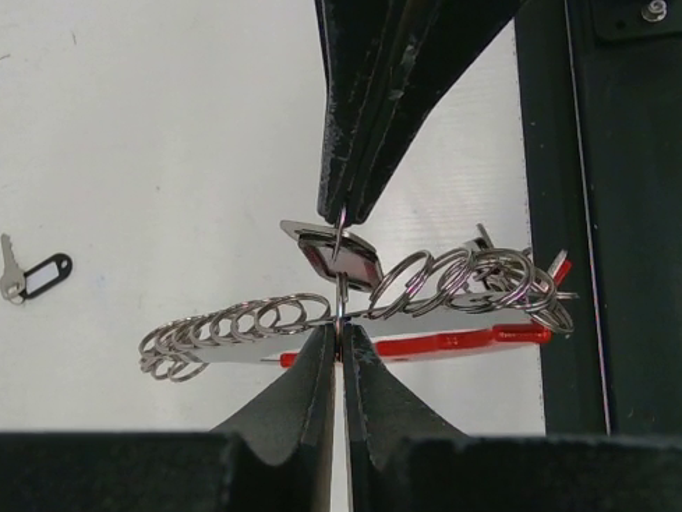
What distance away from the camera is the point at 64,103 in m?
0.441

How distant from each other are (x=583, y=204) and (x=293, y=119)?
0.204 metres

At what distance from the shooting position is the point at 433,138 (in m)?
0.369

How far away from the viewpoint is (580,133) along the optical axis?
1.154 feet

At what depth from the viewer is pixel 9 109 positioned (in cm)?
45.2

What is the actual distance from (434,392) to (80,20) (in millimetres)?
409

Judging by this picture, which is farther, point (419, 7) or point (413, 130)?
point (413, 130)

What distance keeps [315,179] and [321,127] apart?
38 millimetres

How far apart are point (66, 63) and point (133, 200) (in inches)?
5.58

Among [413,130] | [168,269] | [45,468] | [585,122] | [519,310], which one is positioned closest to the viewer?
[45,468]

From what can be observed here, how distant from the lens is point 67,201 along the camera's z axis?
419mm

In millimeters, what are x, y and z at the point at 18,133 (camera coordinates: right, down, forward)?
(-261, -99, 444)

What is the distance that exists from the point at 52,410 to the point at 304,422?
37.1cm

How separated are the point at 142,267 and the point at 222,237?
0.207 feet

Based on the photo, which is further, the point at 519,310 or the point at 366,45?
the point at 519,310

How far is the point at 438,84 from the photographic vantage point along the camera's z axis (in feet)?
0.327

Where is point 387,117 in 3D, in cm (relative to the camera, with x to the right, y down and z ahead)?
(0.9, -2.7, 10.7)

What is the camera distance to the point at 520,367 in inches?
12.80

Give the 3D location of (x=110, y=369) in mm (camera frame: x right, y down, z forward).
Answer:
(-161, 79, 381)

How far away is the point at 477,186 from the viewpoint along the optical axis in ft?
1.167

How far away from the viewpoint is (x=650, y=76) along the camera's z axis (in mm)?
343

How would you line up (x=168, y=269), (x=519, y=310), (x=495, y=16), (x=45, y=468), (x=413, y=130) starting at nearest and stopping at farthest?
1. (x=45, y=468)
2. (x=495, y=16)
3. (x=413, y=130)
4. (x=519, y=310)
5. (x=168, y=269)
